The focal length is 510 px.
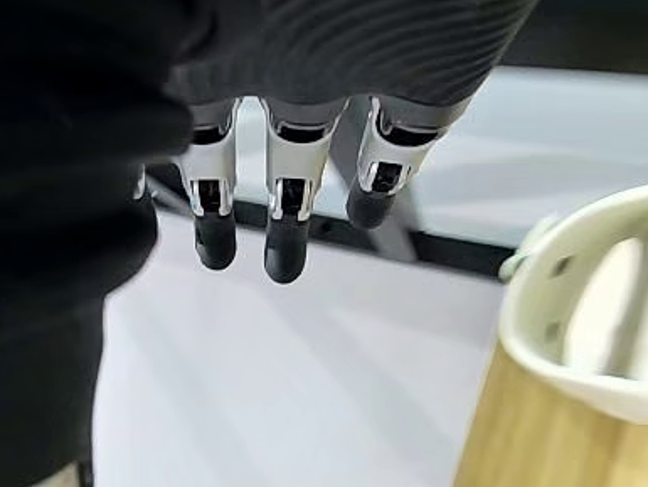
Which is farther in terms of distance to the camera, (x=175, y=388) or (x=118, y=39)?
(x=175, y=388)

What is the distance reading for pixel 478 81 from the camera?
0.307 feet

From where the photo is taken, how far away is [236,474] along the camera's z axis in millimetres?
408

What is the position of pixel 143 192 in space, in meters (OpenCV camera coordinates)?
(-0.021, -0.006, 0.059)

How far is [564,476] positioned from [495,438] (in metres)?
0.038

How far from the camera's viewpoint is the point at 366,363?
1.313 ft

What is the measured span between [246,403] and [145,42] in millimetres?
407

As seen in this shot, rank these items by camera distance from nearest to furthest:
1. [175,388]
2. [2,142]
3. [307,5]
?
1. [2,142]
2. [307,5]
3. [175,388]

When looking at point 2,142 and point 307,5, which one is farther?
point 307,5

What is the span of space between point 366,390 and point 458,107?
0.319 meters

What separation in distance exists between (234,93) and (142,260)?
0.032 metres

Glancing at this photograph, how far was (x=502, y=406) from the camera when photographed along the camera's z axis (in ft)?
1.041

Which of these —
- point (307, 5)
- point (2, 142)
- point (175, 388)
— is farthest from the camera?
point (175, 388)

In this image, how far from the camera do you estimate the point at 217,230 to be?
0.538ft

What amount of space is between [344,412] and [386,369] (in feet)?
0.155

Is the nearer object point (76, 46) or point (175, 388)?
point (76, 46)

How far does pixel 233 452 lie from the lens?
0.413 m

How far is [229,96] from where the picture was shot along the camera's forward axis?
3.09 inches

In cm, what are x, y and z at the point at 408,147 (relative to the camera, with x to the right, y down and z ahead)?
(2.0, -2.3, 13.3)

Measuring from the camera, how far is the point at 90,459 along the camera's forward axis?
57mm

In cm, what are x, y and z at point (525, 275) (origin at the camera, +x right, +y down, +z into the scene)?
(8.7, 1.5, 23.7)

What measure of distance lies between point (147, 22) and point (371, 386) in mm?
376

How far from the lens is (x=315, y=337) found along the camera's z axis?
1.367 ft
